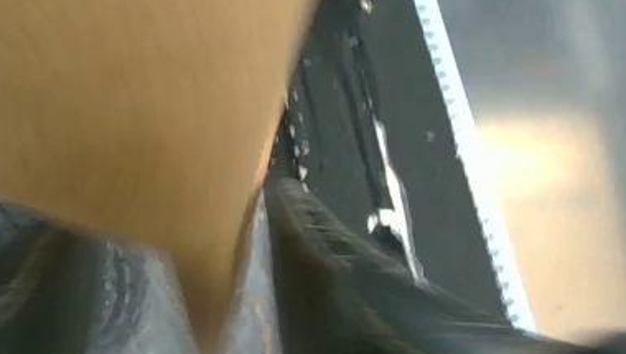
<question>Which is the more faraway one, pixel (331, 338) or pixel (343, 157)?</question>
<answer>pixel (343, 157)</answer>
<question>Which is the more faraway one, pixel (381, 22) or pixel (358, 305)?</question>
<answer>pixel (381, 22)</answer>
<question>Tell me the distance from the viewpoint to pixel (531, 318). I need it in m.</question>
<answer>0.501 metres</answer>
